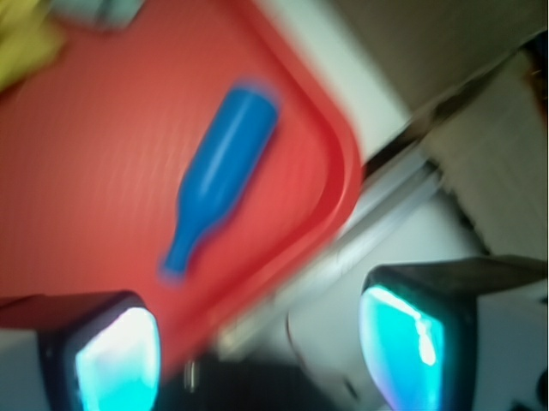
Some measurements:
What's the z-distance of pixel (159, 206) from the camera?
Options: 19 cm | 26 cm | 37 cm
Answer:
19 cm
Depth estimate for pixel (82, 79), please.
Options: 36 cm | 18 cm
Answer:
18 cm
does the camera sit more than 50 cm from pixel (157, 119)
Options: Yes | No
Answer:
No
Depth reading at pixel (282, 145)?
Options: 9 cm | 19 cm
Answer:
19 cm
Please determine how far apart pixel (159, 206) and pixel (282, 145) are.
Options: 6 cm | 3 cm | 15 cm | 9 cm
Answer:
9 cm
the depth at pixel (222, 235)?
Options: 13 cm | 19 cm
Answer:
19 cm
Distance between pixel (157, 119) and pixel (82, 79) please
Options: 6 cm | 13 cm
Answer:
6 cm
Give the depth of pixel (174, 60) relative to the camera.
Options: 37 cm | 72 cm | 10 cm | 19 cm
Answer:
19 cm
